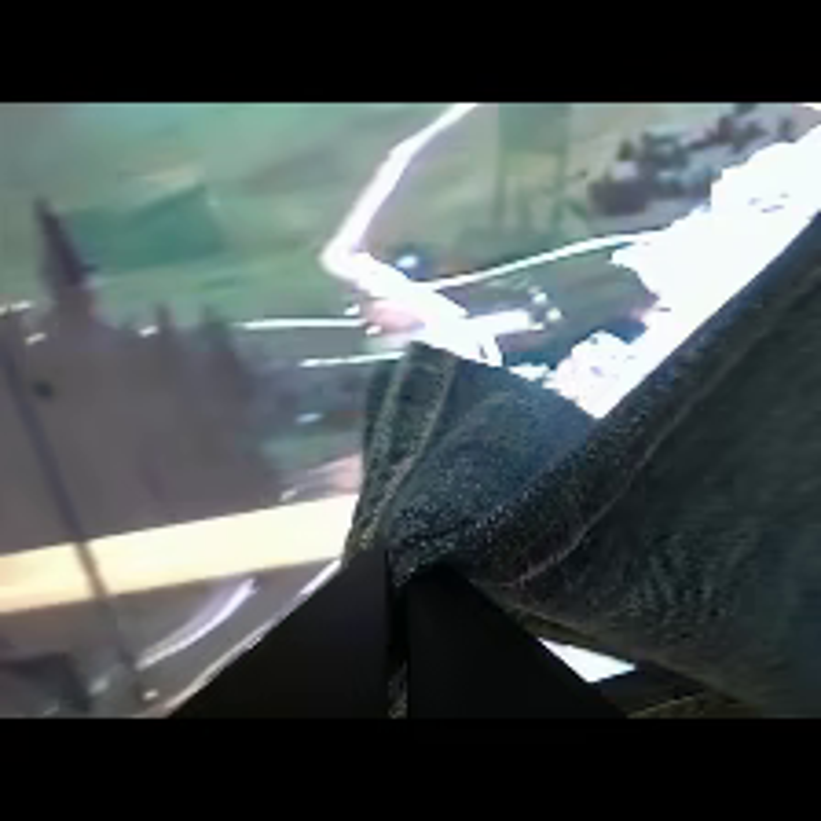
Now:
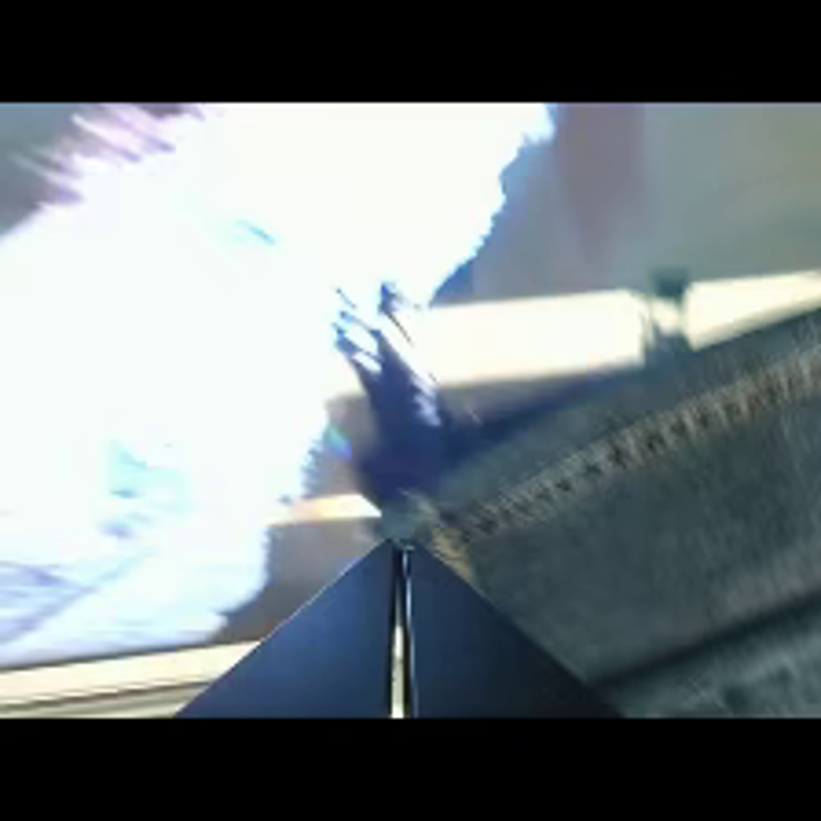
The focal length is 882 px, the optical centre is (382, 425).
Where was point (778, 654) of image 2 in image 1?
out of view
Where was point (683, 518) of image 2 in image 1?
out of view
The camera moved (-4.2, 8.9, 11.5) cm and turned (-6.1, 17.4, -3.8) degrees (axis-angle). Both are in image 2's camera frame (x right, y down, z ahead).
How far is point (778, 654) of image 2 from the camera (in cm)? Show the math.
In image 1: out of view, so can't triangulate
Depth by eye ≈ 25.4 cm
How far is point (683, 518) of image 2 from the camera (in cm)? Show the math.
In image 1: out of view, so can't triangulate
Depth by eye ≈ 24.0 cm
